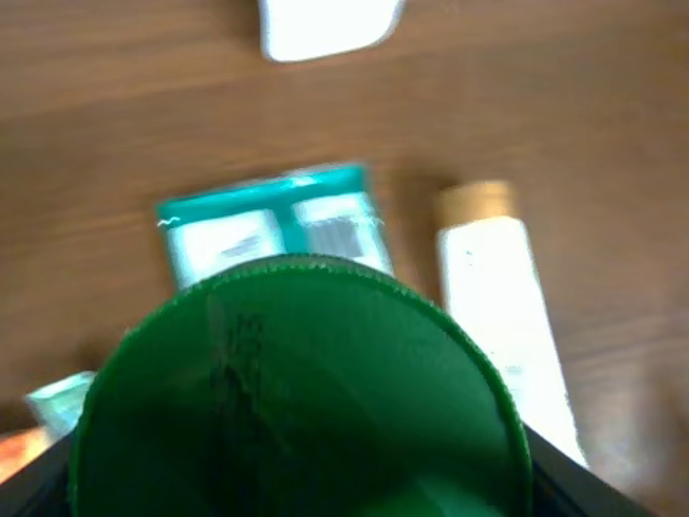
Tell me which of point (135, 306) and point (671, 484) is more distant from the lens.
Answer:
point (671, 484)
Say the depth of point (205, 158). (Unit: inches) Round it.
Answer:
12 in
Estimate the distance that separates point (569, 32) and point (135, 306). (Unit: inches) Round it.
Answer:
16 in
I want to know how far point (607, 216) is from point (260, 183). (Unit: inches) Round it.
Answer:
11 in
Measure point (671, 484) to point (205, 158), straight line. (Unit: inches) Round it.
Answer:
16 in
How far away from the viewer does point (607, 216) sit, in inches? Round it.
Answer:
15 in
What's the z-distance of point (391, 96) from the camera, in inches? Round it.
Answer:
14 in
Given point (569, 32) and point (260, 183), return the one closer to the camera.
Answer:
point (260, 183)
